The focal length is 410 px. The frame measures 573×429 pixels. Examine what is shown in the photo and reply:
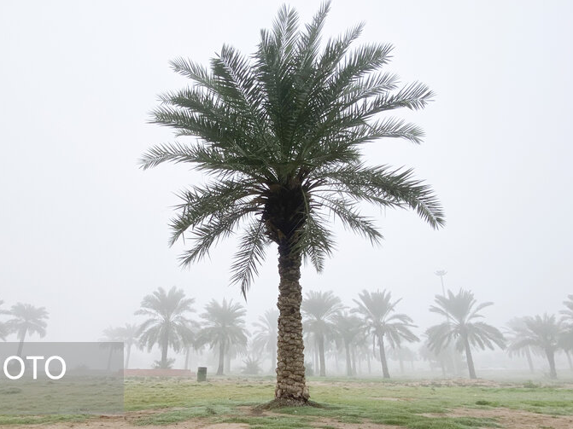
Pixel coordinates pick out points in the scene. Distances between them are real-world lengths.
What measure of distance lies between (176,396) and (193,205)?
9333 mm

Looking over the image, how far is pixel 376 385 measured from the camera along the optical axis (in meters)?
25.9

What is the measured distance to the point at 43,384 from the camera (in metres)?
22.3

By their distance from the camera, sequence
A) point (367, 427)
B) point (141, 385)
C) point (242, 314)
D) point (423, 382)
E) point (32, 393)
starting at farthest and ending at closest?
point (242, 314) → point (423, 382) → point (141, 385) → point (32, 393) → point (367, 427)

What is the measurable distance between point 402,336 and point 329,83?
36.1 m

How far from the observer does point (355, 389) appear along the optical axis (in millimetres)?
21998

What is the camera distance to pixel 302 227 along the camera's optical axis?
11.3m

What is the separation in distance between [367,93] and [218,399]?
11454mm

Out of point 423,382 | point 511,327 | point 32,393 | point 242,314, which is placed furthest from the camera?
point 511,327

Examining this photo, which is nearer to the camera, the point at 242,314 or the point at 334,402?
the point at 334,402

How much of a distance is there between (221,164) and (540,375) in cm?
6911

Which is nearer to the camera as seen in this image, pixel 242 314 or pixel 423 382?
pixel 423 382

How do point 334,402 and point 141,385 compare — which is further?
point 141,385

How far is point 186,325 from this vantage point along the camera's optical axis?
44.0m

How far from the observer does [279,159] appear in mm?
10865

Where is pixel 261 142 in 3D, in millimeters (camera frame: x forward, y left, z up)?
(10817, 692, 1932)

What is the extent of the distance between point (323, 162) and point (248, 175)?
7.09 feet

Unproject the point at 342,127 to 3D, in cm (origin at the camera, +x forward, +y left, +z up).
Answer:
(1129, -148, 240)

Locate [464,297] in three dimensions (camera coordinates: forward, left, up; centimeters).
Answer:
(4359, -1808, -844)

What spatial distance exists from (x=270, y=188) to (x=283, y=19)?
4.82 m

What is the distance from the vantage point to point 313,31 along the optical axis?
39.4ft

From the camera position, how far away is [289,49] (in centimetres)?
1127

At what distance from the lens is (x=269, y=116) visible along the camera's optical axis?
11365mm
